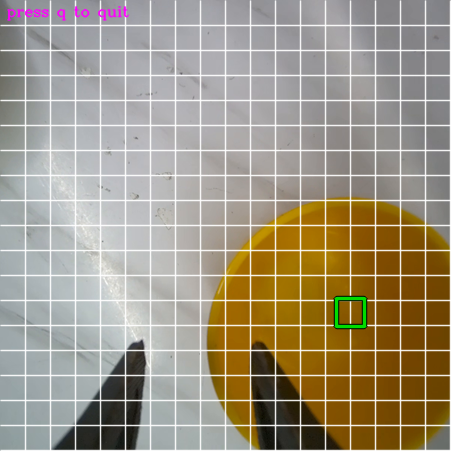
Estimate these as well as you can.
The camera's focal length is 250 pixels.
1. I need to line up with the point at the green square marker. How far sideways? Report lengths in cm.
Right 9.8 centimeters
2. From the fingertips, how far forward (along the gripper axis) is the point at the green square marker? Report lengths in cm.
5.0 centimeters
